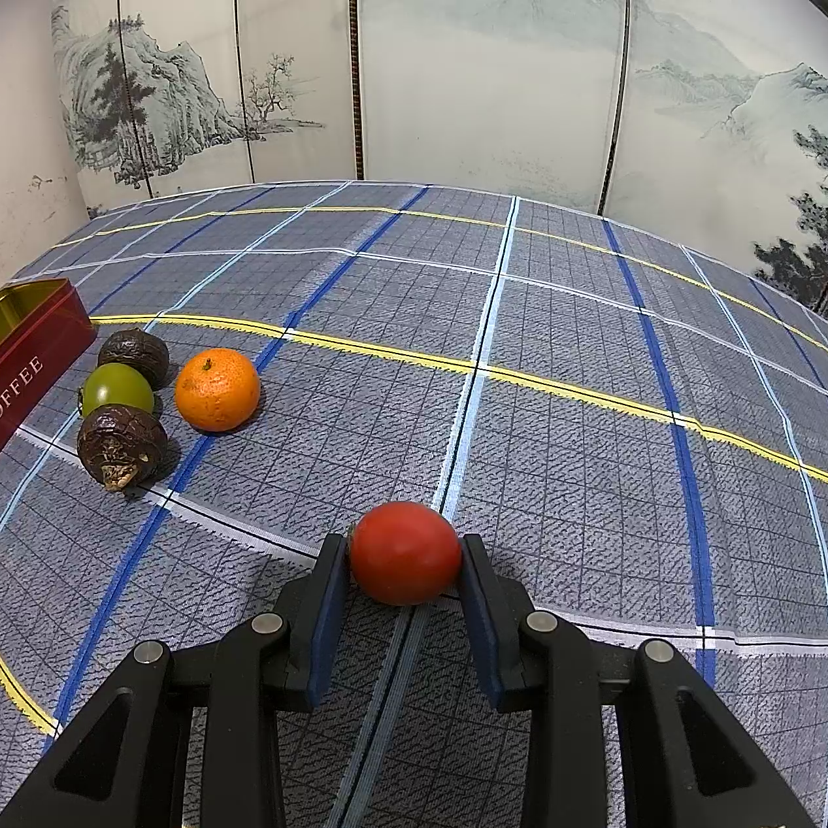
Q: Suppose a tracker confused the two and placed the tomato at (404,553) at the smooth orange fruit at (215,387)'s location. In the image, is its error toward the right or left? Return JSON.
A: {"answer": "left"}
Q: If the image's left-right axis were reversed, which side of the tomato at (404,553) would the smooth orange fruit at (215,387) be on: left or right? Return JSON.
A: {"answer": "right"}
